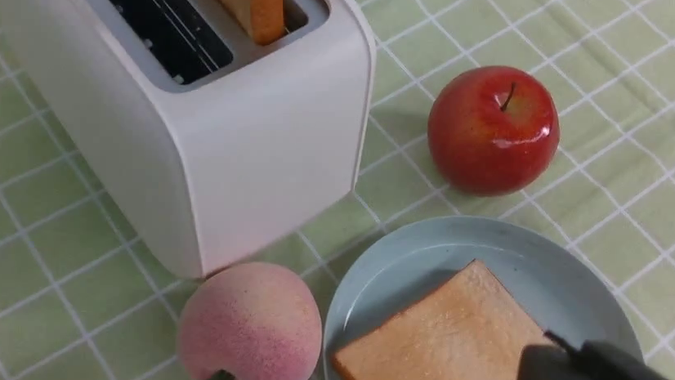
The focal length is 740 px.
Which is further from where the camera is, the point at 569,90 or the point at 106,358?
the point at 569,90

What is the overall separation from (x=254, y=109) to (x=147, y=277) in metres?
0.169

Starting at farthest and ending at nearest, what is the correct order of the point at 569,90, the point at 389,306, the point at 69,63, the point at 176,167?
the point at 569,90
the point at 389,306
the point at 69,63
the point at 176,167

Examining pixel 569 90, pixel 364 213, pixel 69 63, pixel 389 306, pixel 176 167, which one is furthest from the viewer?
pixel 569 90

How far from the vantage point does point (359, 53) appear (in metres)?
0.335

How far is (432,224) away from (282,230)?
0.098 m

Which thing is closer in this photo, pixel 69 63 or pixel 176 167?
pixel 176 167

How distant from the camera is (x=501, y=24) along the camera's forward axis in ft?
1.874

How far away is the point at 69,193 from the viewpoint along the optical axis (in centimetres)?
45.6

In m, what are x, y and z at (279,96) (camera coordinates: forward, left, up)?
(0.319, 0.025, 0.040)

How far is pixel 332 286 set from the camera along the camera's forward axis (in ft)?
1.452

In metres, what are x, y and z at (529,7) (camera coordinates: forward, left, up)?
(0.583, -0.146, 0.139)

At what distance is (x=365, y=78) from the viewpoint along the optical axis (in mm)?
348

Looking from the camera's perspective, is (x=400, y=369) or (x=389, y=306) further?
(x=389, y=306)

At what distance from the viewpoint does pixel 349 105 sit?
35.5cm

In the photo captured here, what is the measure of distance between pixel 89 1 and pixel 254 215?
0.129m

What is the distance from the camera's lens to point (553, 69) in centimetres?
55.5

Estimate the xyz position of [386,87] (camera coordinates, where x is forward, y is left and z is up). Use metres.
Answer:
(0.529, -0.034, 0.073)

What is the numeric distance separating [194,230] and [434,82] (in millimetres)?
252

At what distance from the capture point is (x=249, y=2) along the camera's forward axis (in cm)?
30.9

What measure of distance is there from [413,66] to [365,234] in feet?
0.476

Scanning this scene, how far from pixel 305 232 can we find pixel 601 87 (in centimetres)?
24.9

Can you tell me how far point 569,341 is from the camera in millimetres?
442
